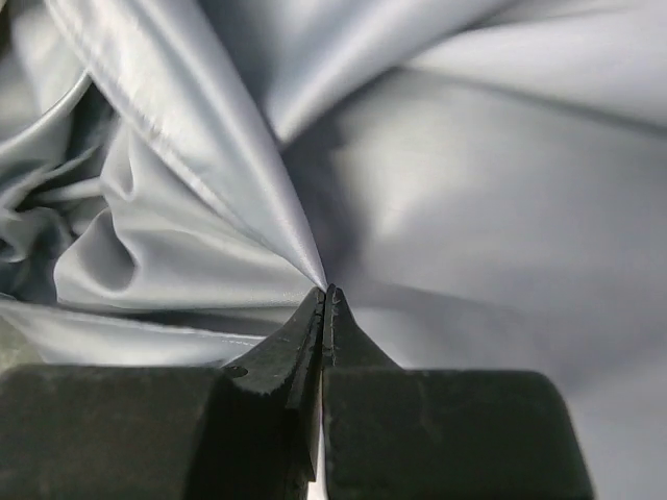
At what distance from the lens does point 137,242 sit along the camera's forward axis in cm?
17.6

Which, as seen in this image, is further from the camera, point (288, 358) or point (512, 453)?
point (288, 358)

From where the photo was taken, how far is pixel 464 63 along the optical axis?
125 mm

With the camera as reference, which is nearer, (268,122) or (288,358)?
(288,358)

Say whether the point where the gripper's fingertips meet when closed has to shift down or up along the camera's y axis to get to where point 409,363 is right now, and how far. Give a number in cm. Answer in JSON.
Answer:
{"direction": "down", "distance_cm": 2.7}

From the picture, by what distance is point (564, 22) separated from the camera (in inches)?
4.52

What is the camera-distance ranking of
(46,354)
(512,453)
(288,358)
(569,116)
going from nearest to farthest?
(512,453) → (288,358) → (569,116) → (46,354)

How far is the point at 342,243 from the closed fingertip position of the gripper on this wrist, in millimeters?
25

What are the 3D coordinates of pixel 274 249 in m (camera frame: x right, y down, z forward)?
(-0.024, 0.001, 0.145)

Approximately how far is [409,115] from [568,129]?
50 millimetres

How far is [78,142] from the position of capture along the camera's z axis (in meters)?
0.185

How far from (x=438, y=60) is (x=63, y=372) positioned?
5.01 inches

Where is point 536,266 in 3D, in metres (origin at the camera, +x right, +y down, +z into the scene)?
(0.066, 0.006, 0.139)

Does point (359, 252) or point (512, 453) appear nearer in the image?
point (512, 453)

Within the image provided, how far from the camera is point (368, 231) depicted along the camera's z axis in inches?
6.18

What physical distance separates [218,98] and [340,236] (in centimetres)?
6.6

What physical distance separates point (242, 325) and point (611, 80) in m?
0.158

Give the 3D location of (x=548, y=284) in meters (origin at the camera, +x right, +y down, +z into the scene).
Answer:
(0.071, 0.013, 0.139)

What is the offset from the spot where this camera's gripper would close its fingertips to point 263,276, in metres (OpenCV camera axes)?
(-0.026, -0.007, 0.013)

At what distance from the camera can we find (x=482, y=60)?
4.85 inches

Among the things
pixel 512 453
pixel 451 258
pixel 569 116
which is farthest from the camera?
pixel 451 258

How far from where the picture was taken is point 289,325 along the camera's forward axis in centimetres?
10.7

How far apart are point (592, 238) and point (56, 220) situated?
236 millimetres

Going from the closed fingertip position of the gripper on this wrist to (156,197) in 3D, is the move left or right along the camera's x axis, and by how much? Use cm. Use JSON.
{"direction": "left", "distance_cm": 6.8}

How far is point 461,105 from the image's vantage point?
135 mm

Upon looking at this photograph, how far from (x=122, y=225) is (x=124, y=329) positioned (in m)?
0.051

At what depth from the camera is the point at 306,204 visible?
16.3 cm
